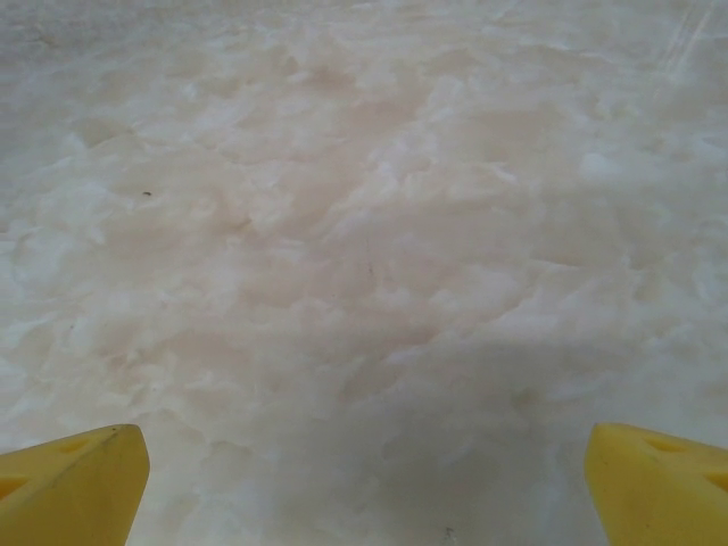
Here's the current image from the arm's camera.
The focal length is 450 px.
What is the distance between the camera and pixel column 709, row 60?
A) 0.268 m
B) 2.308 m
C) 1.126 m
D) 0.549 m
A
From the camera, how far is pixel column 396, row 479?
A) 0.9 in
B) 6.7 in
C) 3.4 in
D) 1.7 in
B
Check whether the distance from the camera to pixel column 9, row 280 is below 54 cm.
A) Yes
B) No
A
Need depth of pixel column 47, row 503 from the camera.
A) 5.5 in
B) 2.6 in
B
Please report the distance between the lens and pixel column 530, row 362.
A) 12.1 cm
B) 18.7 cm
B
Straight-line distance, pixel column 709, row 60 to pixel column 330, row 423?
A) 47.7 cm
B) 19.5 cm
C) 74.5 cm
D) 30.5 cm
D
